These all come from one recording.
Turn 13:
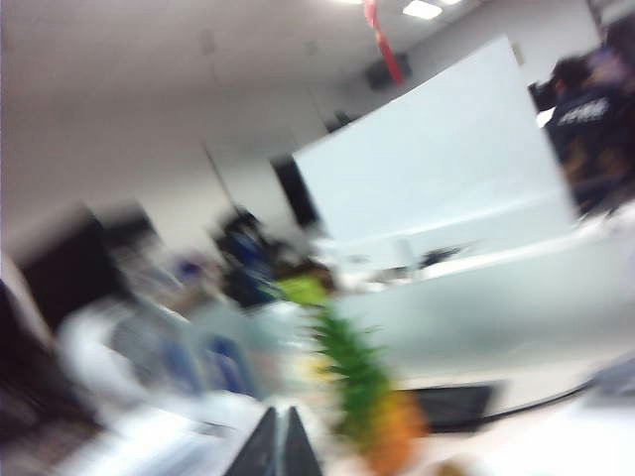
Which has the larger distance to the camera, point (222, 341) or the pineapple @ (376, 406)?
Point (222, 341)
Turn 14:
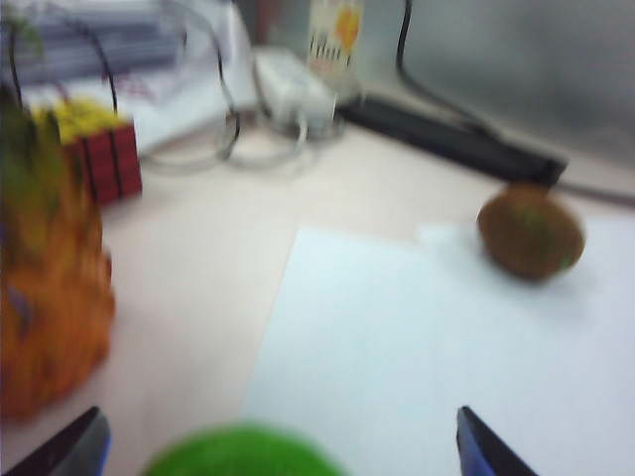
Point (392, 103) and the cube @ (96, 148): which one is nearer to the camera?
The cube @ (96, 148)
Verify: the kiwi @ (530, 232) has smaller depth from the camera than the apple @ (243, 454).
No
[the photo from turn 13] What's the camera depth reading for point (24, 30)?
Approximately 3011 millimeters
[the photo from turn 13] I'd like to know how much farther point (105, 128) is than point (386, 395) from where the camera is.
Approximately 3747 millimeters
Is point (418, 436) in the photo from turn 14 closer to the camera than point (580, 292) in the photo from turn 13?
Yes
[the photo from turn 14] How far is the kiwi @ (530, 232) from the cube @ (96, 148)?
Approximately 293 millimeters
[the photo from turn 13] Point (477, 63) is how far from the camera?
Approximately 703 millimeters
